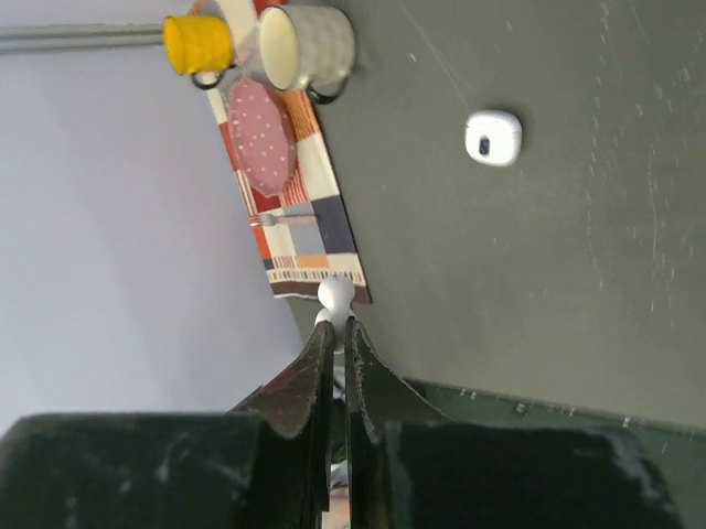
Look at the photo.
> How far off is the point at (525, 339) from whoever took this picture, in cm? Just the number.
46.7
> How far off is the point at (324, 323) from whoever took this picture, in cm? Just the number.
13.4
> How far off is the point at (130, 174) from whoever took this picture, in cm? Just the number.
80.7
> How far off is the point at (626, 207) from whoever took this picture, in cm? Just the number.
34.4
> How far off is the point at (533, 327) from whoever took this picture, in cm? Just the number.
45.4
> How far off is the point at (438, 384) from whoever took this picture, in cm? Just the number.
61.2
> What distance separates the point at (658, 42) from the camera, in cm? Just the number.
29.3
